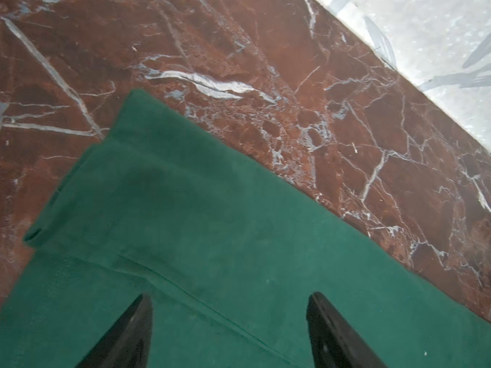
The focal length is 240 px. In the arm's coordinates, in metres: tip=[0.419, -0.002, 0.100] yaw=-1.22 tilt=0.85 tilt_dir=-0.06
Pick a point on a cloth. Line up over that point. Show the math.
Cloth: pixel (165, 218)
Going straight down, the gripper lands at: (176, 283)
Offset right in the image ≈ -0.011 m
Offset up in the image ≈ 0.041 m
Image right, in the arm's axes = (cos(yaw), sin(yaw)) = (cos(-1.22), sin(-1.22)) = (0.344, -0.939)
Image up, in the arm's axes = (-sin(yaw), cos(yaw)) = (0.939, 0.344)
Move = offset right · image right + offset up · image up = -0.011 · (0.344, -0.939) + 0.041 · (0.939, 0.344) = (0.035, 0.024) m
Target = tip + move = (0.419, -0.002) + (0.035, 0.024) = (0.454, 0.022) m
Distance to move = √(0.035² + 0.024²) = 0.042 m
Lined up before moving (within 0.02 m)? 0.042 ≥ 0.02, so no
